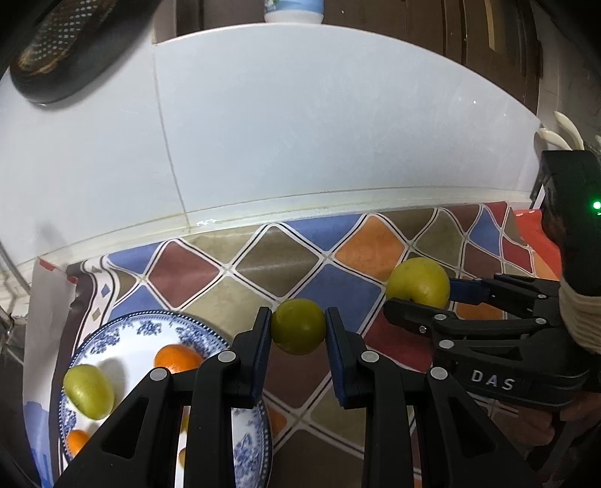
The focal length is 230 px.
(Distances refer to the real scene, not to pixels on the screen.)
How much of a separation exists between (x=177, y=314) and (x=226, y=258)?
8.0 cm

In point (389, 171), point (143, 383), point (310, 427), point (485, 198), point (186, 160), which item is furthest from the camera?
point (485, 198)

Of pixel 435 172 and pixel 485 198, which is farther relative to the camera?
pixel 485 198

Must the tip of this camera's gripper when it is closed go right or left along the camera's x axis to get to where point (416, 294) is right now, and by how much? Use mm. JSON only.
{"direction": "right", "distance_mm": 81}

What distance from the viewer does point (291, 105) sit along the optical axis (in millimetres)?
180

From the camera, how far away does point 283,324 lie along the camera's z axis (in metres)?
0.108

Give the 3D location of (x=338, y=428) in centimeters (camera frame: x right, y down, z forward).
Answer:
(2.9, 12.2, 12.8)

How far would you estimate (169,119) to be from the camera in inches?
6.31

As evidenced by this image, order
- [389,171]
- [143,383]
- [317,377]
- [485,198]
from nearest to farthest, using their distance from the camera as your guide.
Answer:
[143,383] < [317,377] < [389,171] < [485,198]

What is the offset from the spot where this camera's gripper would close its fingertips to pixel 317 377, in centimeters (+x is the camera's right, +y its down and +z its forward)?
(1.6, 5.9, 2.9)

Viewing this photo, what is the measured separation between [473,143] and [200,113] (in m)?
0.353

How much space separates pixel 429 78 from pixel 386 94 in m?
0.068

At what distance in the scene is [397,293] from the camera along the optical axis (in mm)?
154

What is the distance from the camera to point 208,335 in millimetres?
174

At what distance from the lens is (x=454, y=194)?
0.931ft

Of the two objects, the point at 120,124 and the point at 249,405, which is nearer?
the point at 249,405

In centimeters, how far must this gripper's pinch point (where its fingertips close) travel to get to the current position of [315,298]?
9.0

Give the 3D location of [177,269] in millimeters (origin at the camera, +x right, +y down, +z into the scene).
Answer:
(-132, 16, 230)

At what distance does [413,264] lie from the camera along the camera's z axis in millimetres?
153

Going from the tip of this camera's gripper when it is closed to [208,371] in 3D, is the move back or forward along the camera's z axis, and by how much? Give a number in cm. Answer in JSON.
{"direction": "back", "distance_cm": 6.2}

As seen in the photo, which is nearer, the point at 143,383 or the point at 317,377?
the point at 143,383

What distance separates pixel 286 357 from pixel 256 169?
177 millimetres

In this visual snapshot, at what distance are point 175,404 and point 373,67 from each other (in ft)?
0.930

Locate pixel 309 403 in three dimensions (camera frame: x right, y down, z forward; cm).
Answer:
(0.9, 10.8, 14.4)

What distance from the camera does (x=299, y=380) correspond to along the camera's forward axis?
158 millimetres

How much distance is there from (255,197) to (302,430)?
8.67 inches

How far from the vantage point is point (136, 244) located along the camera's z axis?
21.7 cm
